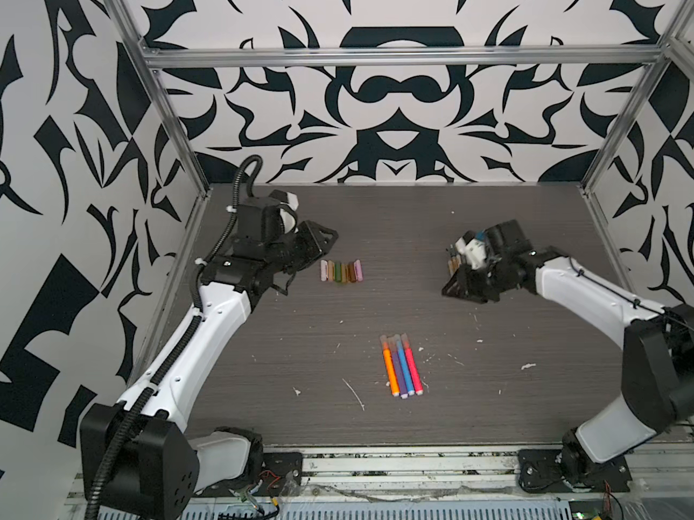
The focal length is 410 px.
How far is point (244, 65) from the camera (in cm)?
98.7
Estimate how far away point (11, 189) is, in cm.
62.5
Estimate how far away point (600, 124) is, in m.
1.116
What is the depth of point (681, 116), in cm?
90.2
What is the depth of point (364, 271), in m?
1.037
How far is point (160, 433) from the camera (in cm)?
39.1
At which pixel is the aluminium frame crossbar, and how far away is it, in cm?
(278, 55), 95.8 cm
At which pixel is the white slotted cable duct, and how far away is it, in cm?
(506, 513), 71.8 cm
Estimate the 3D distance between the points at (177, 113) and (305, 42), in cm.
41.2
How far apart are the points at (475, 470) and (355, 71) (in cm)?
90.2
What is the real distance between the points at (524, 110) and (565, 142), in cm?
16.7
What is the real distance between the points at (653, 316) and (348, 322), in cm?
62.7
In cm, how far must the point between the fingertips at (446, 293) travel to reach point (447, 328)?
10.6
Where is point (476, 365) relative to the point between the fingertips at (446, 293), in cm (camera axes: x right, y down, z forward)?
6.6, 15.8, 0.2
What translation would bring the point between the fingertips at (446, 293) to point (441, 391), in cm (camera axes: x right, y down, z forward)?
-1.6, 19.9, -3.6
